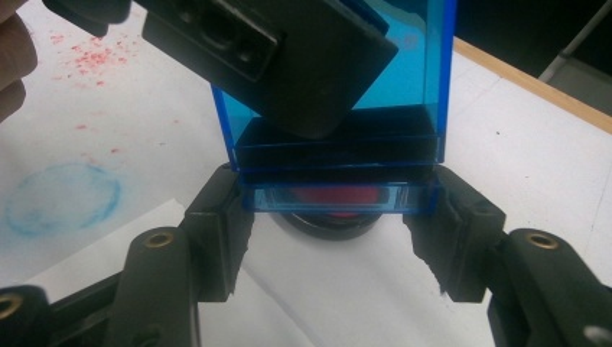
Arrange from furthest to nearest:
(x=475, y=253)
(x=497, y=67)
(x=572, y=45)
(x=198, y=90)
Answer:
(x=572, y=45), (x=497, y=67), (x=198, y=90), (x=475, y=253)

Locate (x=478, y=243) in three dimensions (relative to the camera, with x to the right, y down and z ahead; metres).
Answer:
(0.039, 0.016, 0.071)

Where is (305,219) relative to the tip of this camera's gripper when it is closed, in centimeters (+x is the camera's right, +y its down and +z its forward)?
(-0.9, 1.7, 5.0)

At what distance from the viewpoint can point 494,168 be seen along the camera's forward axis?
0.234 meters

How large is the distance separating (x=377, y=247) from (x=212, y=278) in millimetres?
116

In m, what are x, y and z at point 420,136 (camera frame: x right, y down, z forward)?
(0.026, -0.008, 0.070)

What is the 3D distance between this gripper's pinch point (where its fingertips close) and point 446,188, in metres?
0.043

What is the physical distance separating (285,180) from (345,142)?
17 millimetres

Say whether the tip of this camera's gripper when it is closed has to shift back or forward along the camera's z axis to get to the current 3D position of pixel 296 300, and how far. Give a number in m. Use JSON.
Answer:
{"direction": "forward", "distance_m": 0.032}

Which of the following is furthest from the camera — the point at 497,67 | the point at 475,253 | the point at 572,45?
the point at 572,45

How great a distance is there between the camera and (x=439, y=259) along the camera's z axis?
0.266ft

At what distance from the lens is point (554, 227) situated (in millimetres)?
204

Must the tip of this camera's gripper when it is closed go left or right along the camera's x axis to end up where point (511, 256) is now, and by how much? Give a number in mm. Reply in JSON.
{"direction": "right", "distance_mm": 34}

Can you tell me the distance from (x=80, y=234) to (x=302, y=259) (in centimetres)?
10.5

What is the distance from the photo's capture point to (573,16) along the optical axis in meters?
1.180

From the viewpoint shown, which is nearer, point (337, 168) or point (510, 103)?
point (337, 168)

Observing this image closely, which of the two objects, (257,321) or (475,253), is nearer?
(475,253)

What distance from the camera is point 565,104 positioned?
0.357 meters

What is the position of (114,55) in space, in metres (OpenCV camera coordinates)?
(-0.146, -0.090, 0.239)

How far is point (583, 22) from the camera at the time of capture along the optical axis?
1.166 meters

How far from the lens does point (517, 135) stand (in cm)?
26.9

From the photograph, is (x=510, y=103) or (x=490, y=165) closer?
(x=490, y=165)

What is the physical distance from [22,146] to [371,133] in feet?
0.649

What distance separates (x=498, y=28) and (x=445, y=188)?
5.473ft

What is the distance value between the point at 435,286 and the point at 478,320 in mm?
24

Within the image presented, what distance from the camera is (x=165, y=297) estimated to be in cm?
5.2

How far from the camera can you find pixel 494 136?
10.29 inches
